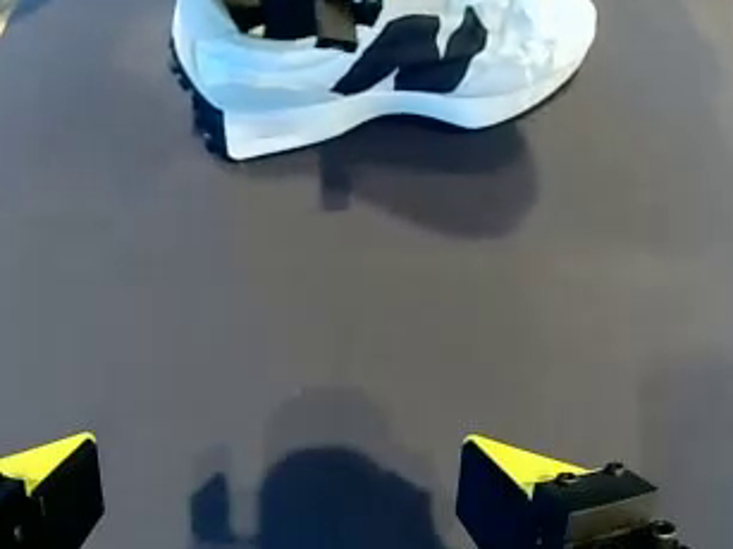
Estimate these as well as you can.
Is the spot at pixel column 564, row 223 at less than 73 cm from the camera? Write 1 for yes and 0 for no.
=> 1
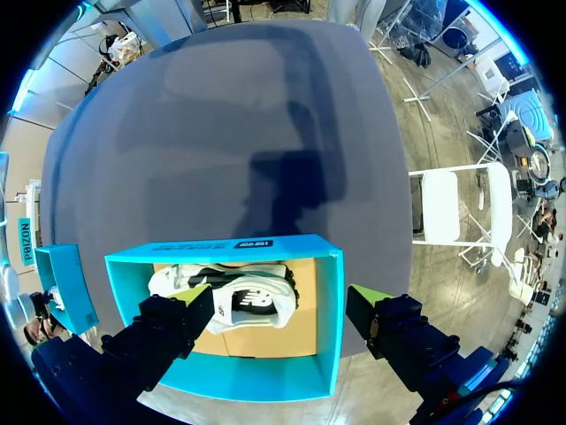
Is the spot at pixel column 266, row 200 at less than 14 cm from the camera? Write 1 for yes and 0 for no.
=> 0
